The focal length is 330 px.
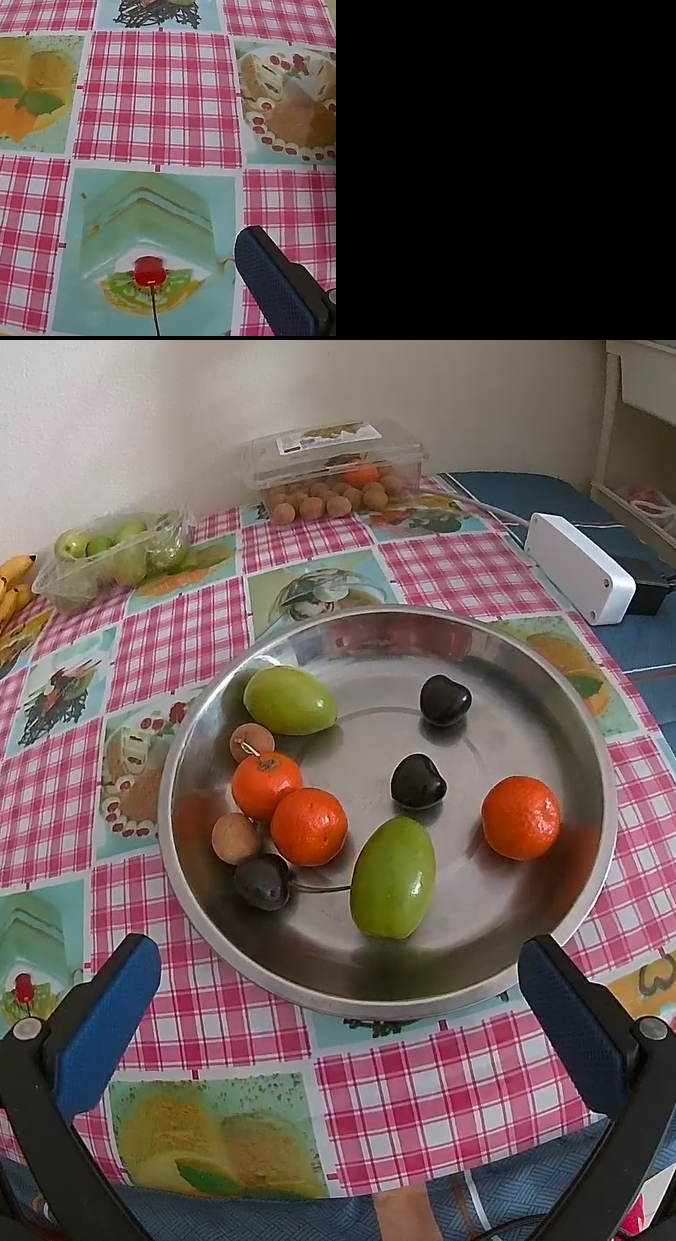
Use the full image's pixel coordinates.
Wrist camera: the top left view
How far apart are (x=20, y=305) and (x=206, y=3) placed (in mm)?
309

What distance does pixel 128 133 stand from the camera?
0.801ft

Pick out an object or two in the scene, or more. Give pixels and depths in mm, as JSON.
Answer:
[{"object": "bare counter", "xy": [35, 84], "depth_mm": 254}]

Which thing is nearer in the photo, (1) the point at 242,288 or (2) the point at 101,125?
(1) the point at 242,288

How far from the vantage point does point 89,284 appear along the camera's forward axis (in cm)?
20.4

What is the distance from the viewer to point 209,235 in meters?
0.222

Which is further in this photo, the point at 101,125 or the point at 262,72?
the point at 262,72

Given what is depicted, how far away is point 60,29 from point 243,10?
0.603 feet

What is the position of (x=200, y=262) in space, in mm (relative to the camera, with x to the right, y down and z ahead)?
(23, 63, 215)

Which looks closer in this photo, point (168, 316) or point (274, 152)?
point (168, 316)

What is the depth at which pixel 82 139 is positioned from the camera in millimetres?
240

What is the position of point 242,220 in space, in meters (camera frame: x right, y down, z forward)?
(0.054, 0.037, 0.228)

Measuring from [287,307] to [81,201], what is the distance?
0.559 ft

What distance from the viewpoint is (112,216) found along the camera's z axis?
22.1 centimetres

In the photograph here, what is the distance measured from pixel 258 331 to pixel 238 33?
248 mm

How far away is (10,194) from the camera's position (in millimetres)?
220

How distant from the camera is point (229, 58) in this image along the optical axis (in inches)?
10.81

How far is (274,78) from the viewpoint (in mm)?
271
